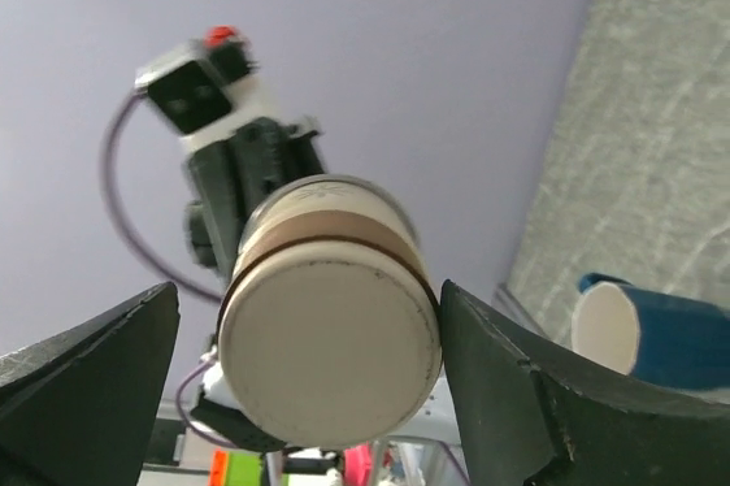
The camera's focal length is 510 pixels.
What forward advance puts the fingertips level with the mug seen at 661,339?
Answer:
Roughly 97 mm.
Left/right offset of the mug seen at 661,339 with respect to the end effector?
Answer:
Right by 253 mm.
